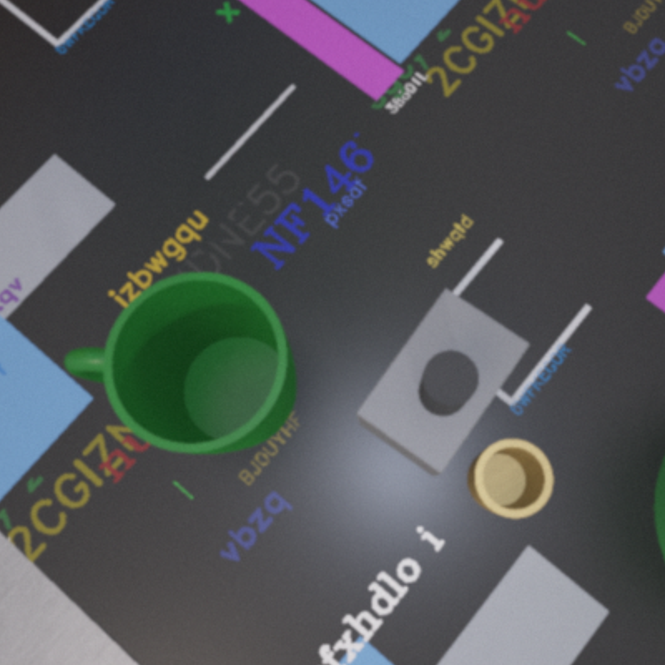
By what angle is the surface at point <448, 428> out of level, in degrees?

0

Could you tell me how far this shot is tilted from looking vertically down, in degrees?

16

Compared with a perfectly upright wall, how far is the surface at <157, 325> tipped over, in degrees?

4

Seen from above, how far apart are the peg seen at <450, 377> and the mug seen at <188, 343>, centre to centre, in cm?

9.9

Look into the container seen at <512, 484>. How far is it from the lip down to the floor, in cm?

3.4

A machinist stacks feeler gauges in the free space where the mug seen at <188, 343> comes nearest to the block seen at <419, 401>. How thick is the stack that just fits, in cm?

2.9

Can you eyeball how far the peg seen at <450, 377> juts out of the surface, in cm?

3.4

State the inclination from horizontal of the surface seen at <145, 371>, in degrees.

85

